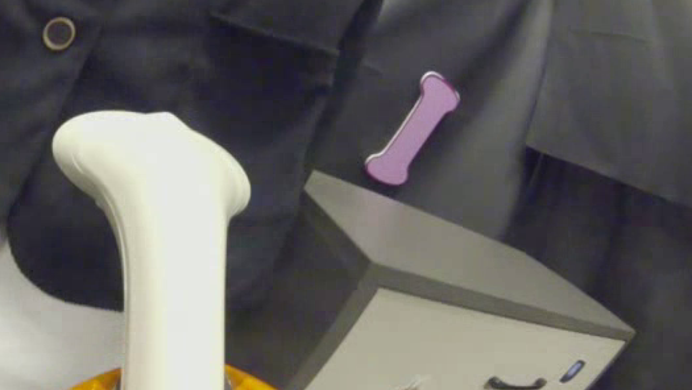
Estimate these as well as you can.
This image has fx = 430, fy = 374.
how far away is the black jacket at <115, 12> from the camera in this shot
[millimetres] 218 millimetres.
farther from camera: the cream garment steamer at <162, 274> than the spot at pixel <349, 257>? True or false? False.
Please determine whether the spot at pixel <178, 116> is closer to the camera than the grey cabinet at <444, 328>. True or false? True.
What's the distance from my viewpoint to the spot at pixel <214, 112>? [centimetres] 26 centimetres.
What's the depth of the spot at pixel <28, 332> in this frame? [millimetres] 225 millimetres.
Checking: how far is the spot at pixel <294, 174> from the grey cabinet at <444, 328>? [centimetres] 17 centimetres.
